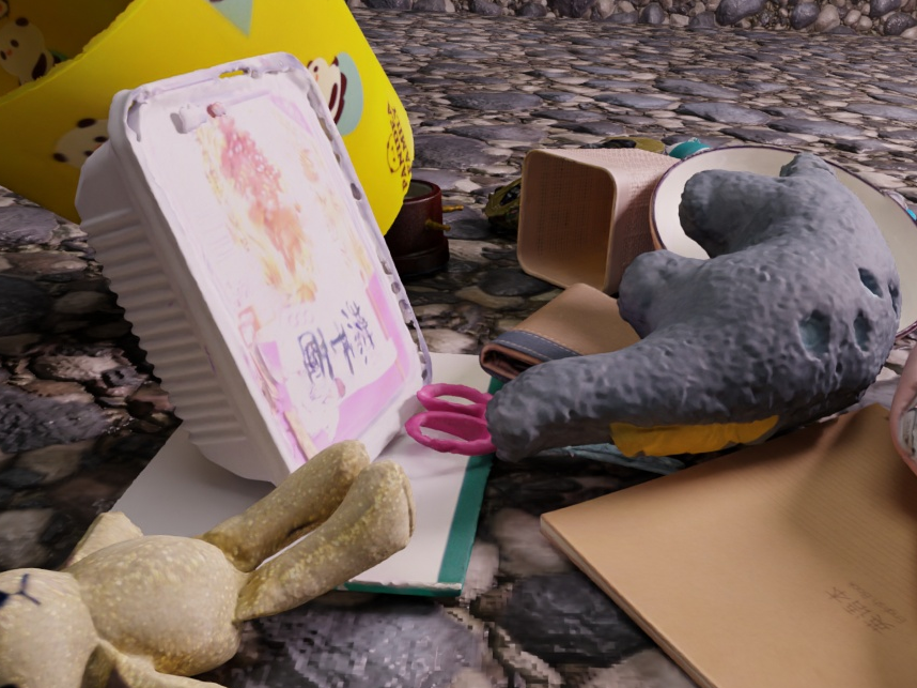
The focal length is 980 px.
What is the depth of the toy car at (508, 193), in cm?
79.8
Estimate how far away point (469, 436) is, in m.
0.445
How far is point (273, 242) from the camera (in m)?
0.391
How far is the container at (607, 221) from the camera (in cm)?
70.2
